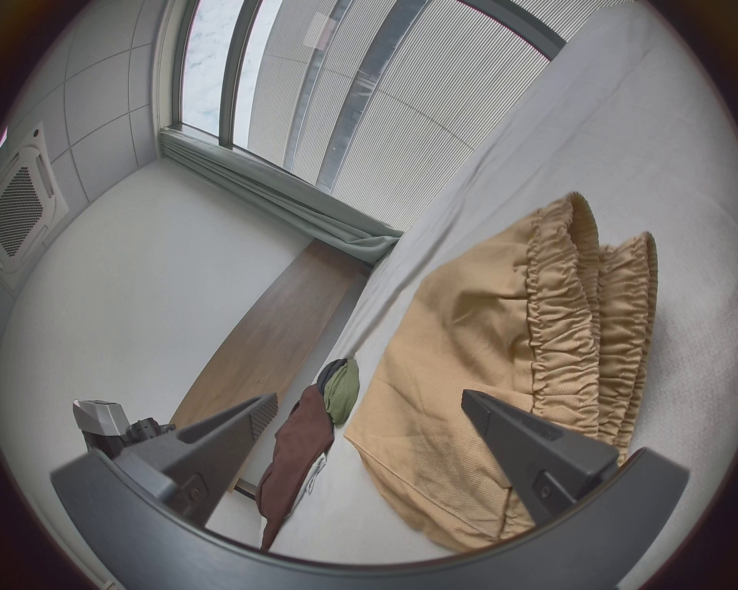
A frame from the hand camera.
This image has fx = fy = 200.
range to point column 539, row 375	85 mm
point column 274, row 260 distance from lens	1164 mm
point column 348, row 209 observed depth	1118 mm
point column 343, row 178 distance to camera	1068 mm
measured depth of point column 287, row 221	1275 mm
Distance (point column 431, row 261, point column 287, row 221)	1199 mm
